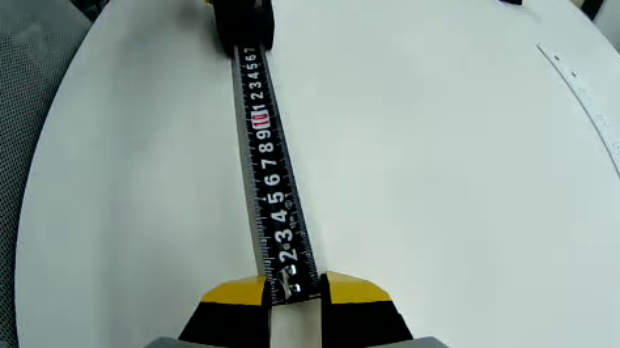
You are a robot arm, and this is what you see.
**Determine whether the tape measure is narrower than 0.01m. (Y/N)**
N.

